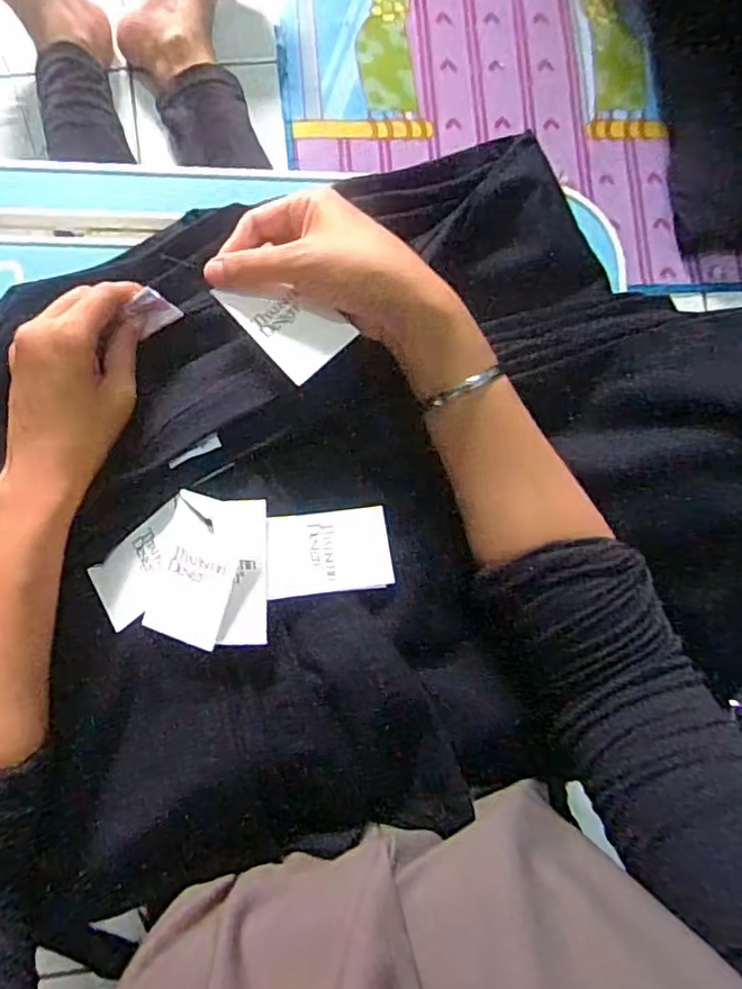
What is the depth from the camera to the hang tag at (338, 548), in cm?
36.6
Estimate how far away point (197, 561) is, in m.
0.35
